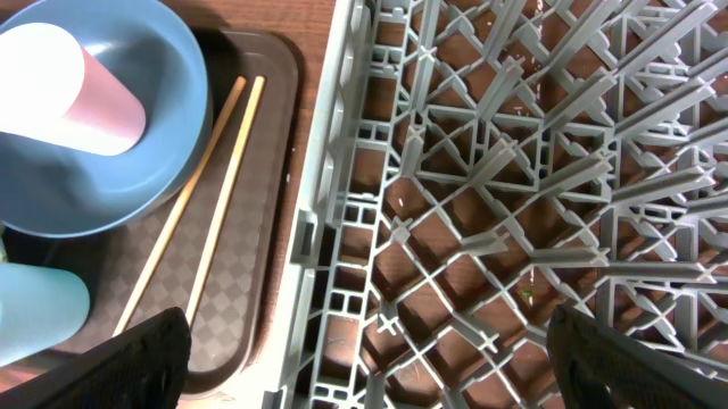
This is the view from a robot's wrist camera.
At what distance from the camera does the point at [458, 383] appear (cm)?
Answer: 27 cm.
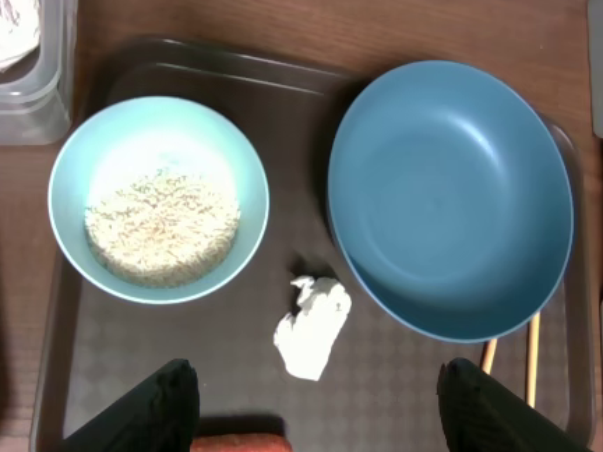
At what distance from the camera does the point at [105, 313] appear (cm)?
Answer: 28 cm.
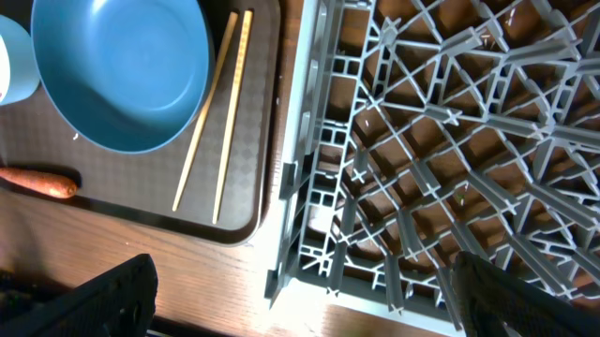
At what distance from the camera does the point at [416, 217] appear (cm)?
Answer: 32 cm.
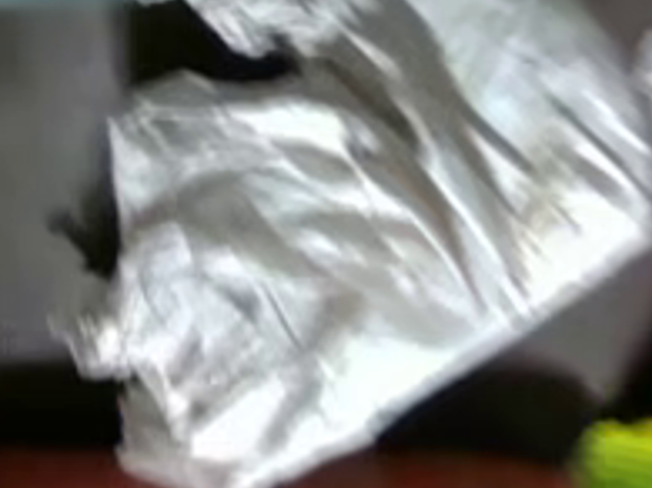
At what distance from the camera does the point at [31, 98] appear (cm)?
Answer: 13 cm.
